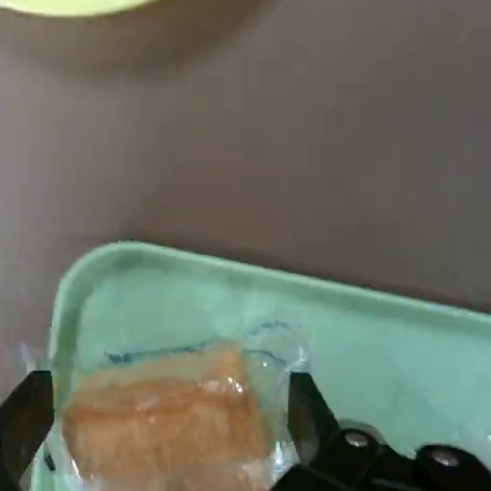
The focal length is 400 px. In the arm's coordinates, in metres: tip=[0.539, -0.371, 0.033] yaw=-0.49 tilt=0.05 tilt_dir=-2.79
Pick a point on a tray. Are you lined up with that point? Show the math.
Tray: at (428, 372)
Where the gripper would land: (177, 355)
Gap right in the picture ~ 0.115 m
Gap up in the picture ~ -0.012 m
Picture right, in the arm's axes = (cos(yaw), sin(yaw)) = (cos(-0.49), sin(-0.49)) = (0.882, -0.471)
Picture up, in the arm's axes = (-sin(yaw), cos(yaw)) = (0.471, 0.882)
Move = gap right * picture right + gap up * picture up = 0.115 * (0.882, -0.471) + (-0.012) * (0.471, 0.882) = (0.096, -0.065) m
Goal = tip + move = (0.539, -0.371) + (0.096, -0.065) = (0.635, -0.436) m
Length of the move = sqrt(0.096**2 + (-0.065)**2) = 0.116 m
Lined up (within 0.02 m)? 0.116 >= 0.02, so no
